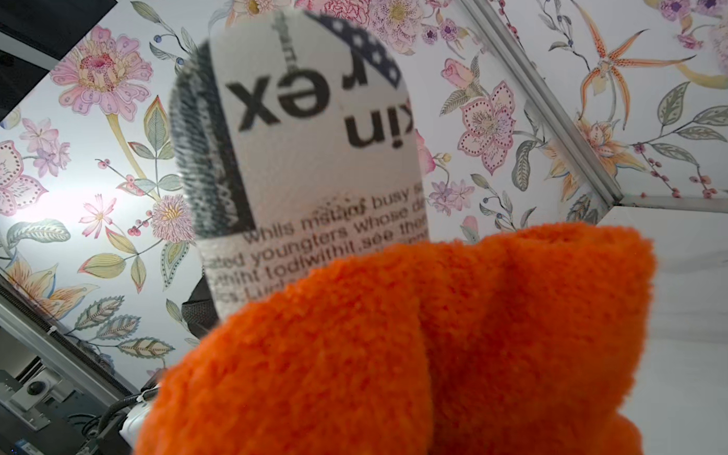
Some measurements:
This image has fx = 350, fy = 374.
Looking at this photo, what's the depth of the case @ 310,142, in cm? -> ~7.9cm
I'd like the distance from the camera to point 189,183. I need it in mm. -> ~81mm
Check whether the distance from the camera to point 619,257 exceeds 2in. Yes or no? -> yes
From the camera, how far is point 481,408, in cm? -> ~7.8cm
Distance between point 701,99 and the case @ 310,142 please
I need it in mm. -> ~687mm
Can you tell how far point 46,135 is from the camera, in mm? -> ~660mm
